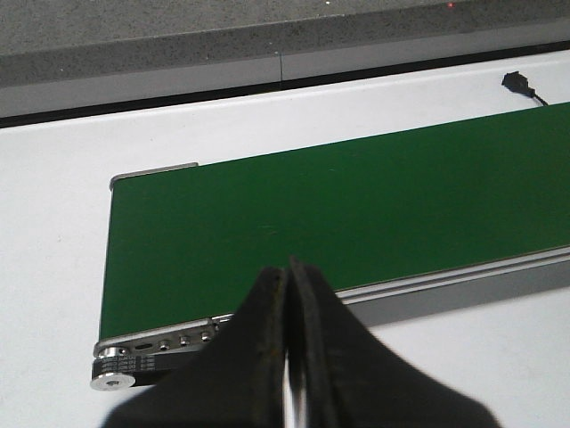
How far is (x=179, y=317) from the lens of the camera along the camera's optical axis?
0.30 meters

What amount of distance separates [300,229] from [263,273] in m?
0.24

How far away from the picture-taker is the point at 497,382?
332mm

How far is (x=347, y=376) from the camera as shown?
6.5cm

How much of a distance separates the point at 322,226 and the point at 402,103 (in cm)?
26.9

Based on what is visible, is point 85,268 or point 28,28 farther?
point 28,28

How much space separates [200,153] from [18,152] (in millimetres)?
220

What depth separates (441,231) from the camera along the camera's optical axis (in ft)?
1.12

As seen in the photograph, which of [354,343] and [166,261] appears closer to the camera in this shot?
[354,343]

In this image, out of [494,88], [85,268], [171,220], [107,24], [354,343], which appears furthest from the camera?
[494,88]

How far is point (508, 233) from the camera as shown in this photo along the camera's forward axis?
1.104ft

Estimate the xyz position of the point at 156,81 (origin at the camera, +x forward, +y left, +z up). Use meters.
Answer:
(0.545, 0.161, 0.140)

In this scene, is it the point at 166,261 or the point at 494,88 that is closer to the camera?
the point at 166,261

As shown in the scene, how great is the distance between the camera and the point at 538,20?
0.56 m

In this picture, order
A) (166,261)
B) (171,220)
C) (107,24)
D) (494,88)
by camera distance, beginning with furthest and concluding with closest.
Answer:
1. (494,88)
2. (107,24)
3. (171,220)
4. (166,261)

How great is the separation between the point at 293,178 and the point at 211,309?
13.5 centimetres

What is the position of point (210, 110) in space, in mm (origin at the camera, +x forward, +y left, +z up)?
(559, 96, 107)

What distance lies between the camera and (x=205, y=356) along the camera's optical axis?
0.236 ft

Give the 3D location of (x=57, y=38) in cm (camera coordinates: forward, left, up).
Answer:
(50.0, 25.9, 17.6)

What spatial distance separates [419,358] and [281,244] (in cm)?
14.1

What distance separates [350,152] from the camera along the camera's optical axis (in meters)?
0.40

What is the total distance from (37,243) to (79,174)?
0.308ft

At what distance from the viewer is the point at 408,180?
1.233ft
